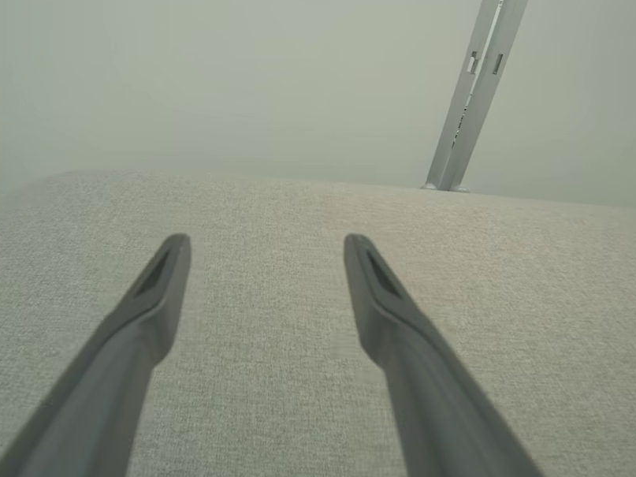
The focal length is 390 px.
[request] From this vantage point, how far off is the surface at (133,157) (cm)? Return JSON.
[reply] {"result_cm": 73.9}
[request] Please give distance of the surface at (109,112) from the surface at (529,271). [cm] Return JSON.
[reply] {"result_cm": 71.8}
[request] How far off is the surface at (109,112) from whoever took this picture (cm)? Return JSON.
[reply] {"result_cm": 68.3}
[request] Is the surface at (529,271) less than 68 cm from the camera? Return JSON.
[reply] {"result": true}
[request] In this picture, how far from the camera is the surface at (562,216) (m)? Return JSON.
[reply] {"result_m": 0.487}
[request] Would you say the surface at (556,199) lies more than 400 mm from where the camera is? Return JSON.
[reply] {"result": true}
